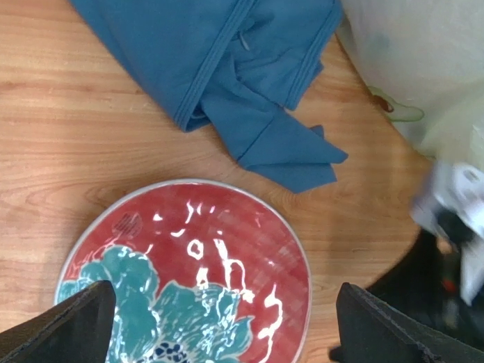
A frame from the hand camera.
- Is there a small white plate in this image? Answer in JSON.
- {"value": false}
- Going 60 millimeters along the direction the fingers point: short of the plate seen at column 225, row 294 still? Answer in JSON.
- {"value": true}
